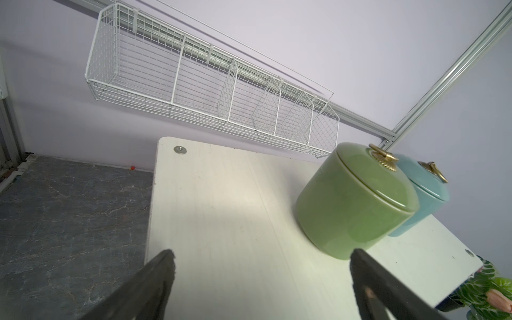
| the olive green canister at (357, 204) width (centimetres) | 9.5 |
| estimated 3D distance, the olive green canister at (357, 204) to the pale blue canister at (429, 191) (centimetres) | 11.8 |
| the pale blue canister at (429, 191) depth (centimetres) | 19.1 |
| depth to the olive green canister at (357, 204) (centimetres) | 13.8 |
